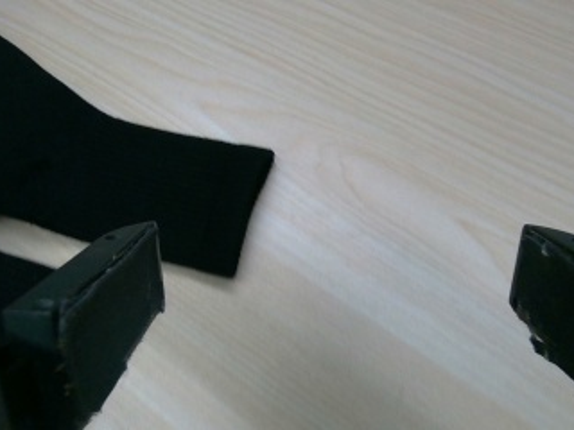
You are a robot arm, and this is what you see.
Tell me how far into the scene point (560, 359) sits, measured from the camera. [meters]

Around 0.076 meters

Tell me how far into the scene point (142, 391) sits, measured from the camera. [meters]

Around 0.162 meters

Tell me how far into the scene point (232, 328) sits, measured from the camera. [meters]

Around 0.173 meters

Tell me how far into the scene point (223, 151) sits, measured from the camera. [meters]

Around 0.215 meters

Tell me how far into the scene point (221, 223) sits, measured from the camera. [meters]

Around 0.195 meters

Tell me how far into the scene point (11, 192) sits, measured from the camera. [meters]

Around 0.206 meters

